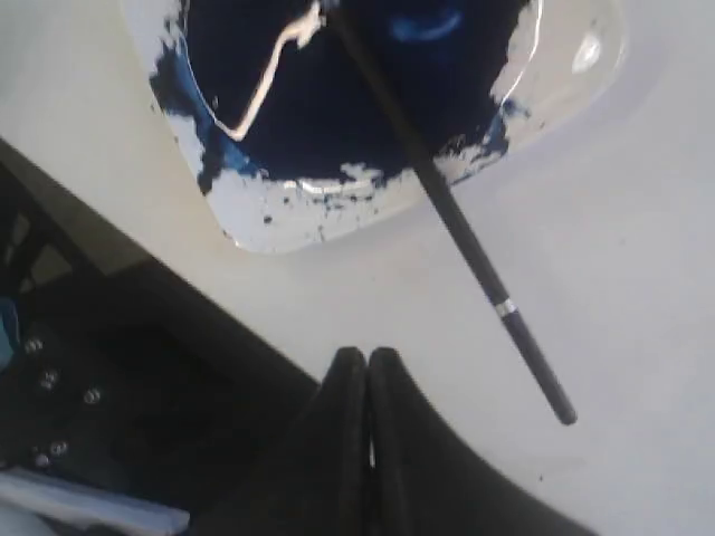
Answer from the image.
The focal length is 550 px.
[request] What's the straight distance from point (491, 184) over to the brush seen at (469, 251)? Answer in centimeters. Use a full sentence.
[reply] distance from point (491, 184) to the brush seen at (469, 251) is roughly 3.7 cm
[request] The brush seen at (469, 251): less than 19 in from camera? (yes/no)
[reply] yes
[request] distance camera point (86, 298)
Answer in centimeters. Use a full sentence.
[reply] From the lens, point (86, 298) is about 32.8 cm away.
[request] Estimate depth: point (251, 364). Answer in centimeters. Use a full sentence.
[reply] The estimated depth of point (251, 364) from the camera is 31.0 cm.
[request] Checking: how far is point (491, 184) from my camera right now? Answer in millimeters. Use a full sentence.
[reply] Relative to the camera, point (491, 184) sits at a depth of 286 mm.
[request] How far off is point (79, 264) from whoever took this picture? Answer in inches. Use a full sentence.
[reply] The estimated depth of point (79, 264) from the camera is 13.1 in.
